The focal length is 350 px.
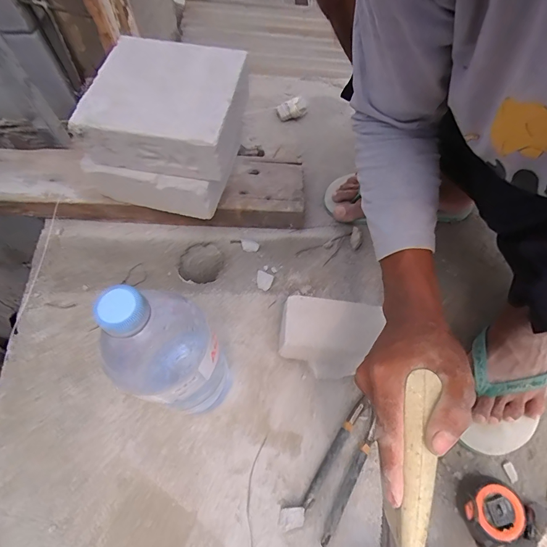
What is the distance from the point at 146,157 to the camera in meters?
0.48

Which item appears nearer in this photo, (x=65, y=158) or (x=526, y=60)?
(x=526, y=60)

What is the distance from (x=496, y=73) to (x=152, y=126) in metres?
0.38

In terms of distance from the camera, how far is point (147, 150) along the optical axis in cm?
47.0

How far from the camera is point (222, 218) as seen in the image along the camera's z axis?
0.60 metres

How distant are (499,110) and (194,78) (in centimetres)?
41.2

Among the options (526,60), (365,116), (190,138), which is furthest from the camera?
(190,138)

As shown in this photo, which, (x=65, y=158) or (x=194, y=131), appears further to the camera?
(x=65, y=158)

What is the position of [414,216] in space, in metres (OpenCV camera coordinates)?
(0.140, -0.057, 0.346)

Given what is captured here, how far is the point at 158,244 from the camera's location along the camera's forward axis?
0.62 metres

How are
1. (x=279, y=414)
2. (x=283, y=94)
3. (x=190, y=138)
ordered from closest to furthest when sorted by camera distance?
(x=190, y=138) < (x=279, y=414) < (x=283, y=94)

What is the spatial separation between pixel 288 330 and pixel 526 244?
280mm

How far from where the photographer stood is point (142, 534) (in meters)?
0.44

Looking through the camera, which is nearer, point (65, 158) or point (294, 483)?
point (294, 483)

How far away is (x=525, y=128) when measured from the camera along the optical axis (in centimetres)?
22.1

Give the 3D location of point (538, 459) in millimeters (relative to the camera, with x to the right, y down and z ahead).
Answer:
(365, 256, 477)

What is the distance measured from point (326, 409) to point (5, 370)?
0.48 meters

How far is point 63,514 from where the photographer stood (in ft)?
1.45

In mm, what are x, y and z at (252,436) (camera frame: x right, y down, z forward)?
(-29, 229, 488)

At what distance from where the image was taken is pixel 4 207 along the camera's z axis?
0.60m

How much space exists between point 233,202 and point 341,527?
1.613 ft

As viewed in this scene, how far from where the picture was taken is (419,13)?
231 millimetres

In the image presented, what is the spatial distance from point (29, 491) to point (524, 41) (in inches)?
26.45
